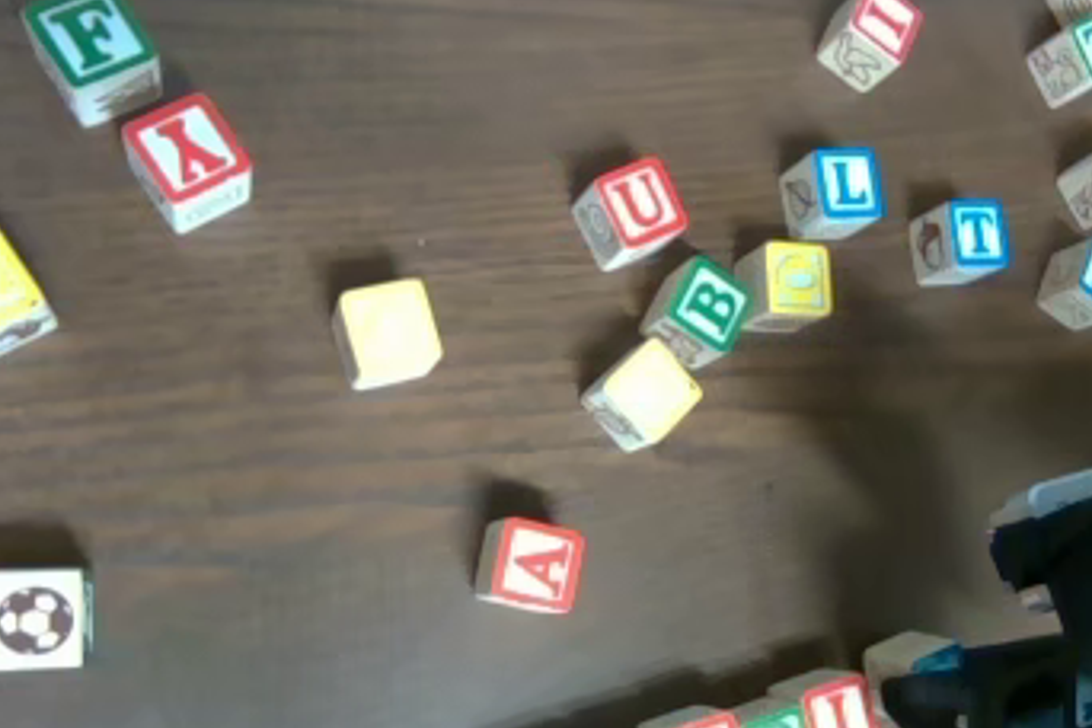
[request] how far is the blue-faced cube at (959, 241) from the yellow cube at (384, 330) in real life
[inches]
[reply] 10.1
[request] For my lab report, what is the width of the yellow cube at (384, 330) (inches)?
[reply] 1.3
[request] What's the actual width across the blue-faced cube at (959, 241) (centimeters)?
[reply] 4.3
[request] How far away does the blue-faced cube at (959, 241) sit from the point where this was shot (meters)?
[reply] 0.461
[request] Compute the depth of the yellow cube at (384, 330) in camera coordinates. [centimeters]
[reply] 36.4
